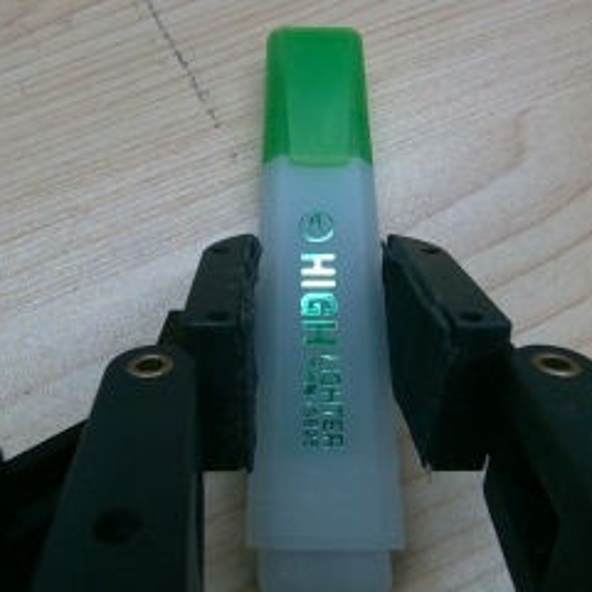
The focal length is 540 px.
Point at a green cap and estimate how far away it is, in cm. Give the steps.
Pixel: (316, 134)
Edges: (267, 96), (366, 96)
Size in pixels = 366 − 267 = 99 px
Real size ≈ 2.1 cm
Distance = focal length × real size ÷ size in pixels = 540 × 2.1 ÷ 99 = 11.5 cm
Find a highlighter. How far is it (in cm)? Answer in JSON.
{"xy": [324, 511], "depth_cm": 7.7}
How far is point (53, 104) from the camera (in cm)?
13.5
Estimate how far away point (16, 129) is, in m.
0.13
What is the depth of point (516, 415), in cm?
6.8
